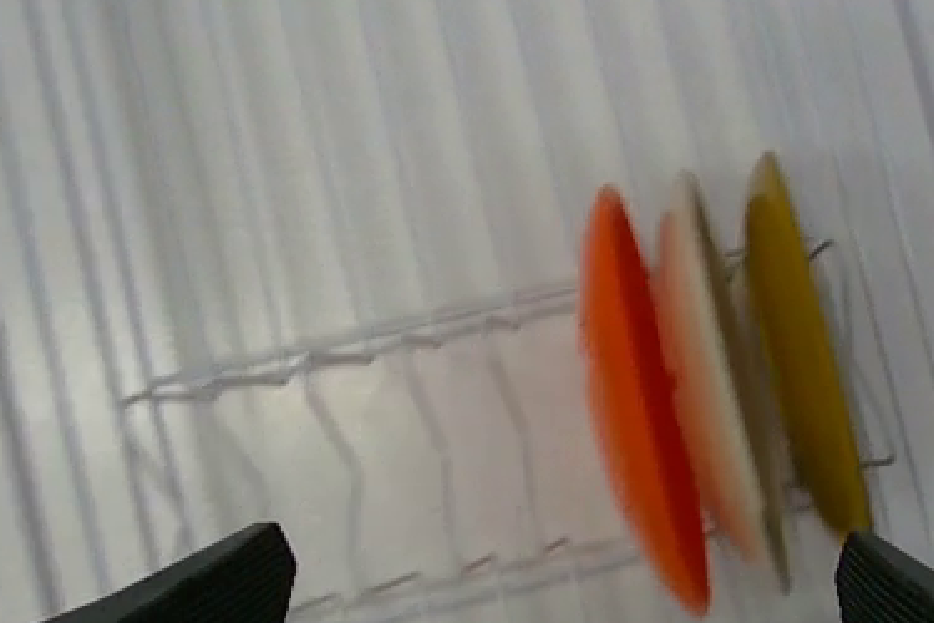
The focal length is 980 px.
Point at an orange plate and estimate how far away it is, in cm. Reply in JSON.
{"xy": [631, 387], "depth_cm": 26.8}
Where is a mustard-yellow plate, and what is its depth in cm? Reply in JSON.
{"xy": [790, 325], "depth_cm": 27.7}
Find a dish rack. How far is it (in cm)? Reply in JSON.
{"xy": [287, 95], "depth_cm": 40.4}
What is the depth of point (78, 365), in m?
0.390
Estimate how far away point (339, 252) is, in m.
0.402
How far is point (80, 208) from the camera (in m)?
0.394
